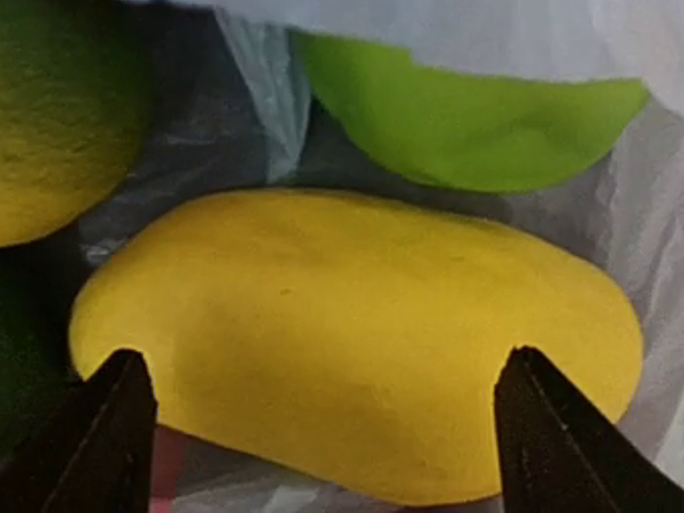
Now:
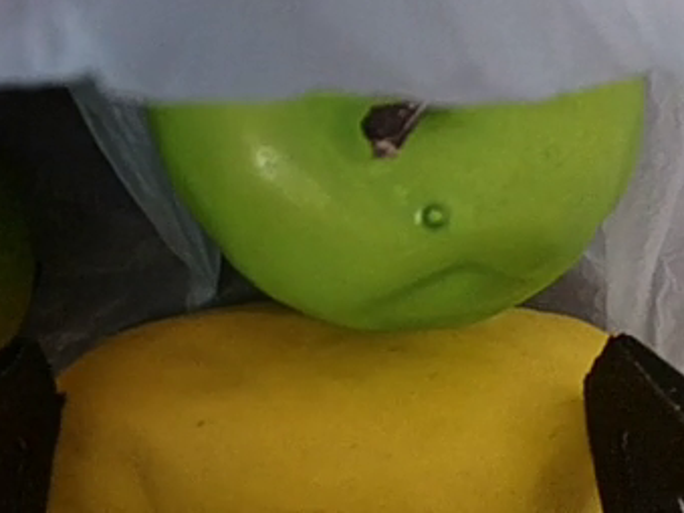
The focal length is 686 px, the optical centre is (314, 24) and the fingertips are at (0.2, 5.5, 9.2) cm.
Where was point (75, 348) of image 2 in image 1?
[156, 209]
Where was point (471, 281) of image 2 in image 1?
[533, 139]
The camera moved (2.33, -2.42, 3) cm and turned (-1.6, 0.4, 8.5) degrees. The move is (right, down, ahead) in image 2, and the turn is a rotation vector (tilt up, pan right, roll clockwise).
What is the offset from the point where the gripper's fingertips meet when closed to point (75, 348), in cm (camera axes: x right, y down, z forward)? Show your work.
Match in image 1: (156, 209)
Lens distortion: too large to triangulate
Depth by eye ≈ 12.7 cm
Right of the camera ≈ -5.0 cm
Down from the camera ≈ 6.8 cm
Offset = (right, down, depth) - fingertips = (-5.0, 6.8, 12.7) - (0.2, 5.5, 9.2) = (-5.2, 1.3, 3.5) cm
Between the fingers? no
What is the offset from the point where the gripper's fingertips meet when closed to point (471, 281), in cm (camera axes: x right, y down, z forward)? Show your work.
Match in image 1: (533, 139)
Lens distortion: significant, but it mostly cancels in the depth
Without the rotation = (533, 139) rotated by (1.6, -0.4, -8.5) degrees = (540, 86)
Disparity in y = 86 - 281 = -195 px
Pixels from centre = 86 - 24 = 62 px
Depth = (focal length × move down - pixels from centre × move ahead) / disparity = (686 × (-2.42) - 62 × 3) / (-195) = (-1660.12 - 186) / (-195) = -1846.12 / (-195) = 9.5 cm
Right of the camera ≈ 2.3 cm
Down from the camera ≈ 3.8 cm
Offset = (right, down, depth) - fingertips = (2.3, 3.8, 9.5) - (0.2, 5.5, 9.2) = (2.1, -1.7, 0.3) cm
Between the fingers? maybe
